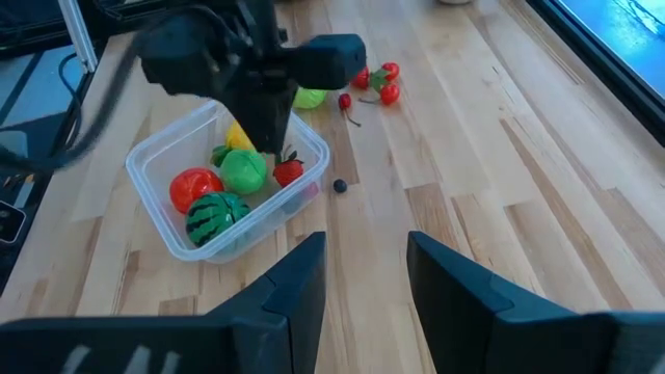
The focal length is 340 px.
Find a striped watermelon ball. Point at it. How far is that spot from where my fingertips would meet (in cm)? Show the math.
Where the fingertips would meet: at (371, 246), depth ≈ 10.9 cm
Striped watermelon ball: at (220, 208), depth ≈ 32.2 cm
Ahead = object depth - fingertip depth = 32.2 - 10.9 = 21.3 cm
Right of the fingertips ≈ -12.3 cm
Down from the fingertips ≈ 0.0 cm
Distance = √(ahead² + right² + down²) = √(21.3² + (-12.3)² + 0.0²) = 24.6 cm
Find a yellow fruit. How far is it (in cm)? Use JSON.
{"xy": [234, 144], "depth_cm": 39.2}
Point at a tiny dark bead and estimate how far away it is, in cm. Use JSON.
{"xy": [338, 185], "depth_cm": 38.2}
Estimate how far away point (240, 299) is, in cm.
6.4
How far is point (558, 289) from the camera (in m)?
0.298
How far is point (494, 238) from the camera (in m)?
0.331
